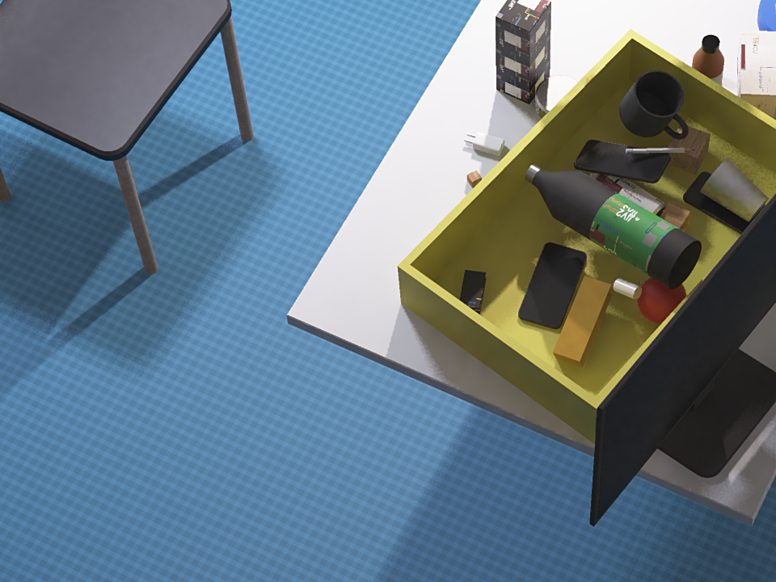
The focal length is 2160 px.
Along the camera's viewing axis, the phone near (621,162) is 356 cm out.
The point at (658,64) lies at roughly 362 cm from the camera.
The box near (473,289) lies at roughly 350 cm from the camera.
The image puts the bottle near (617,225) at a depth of 340 cm.
